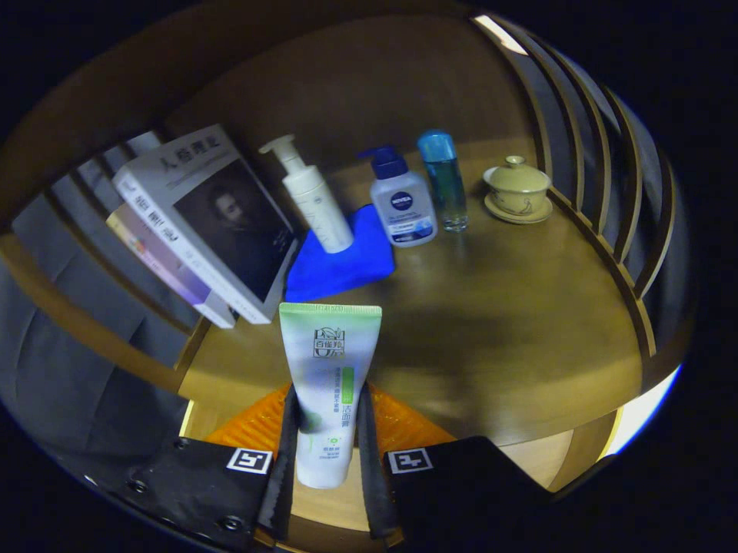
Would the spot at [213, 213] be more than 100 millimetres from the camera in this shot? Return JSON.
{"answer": true}
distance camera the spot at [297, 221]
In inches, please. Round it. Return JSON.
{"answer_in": 14}
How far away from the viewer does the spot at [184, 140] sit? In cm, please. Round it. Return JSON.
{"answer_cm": 17}
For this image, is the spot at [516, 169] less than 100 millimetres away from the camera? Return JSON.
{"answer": false}
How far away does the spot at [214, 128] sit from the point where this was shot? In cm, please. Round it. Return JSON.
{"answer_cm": 21}
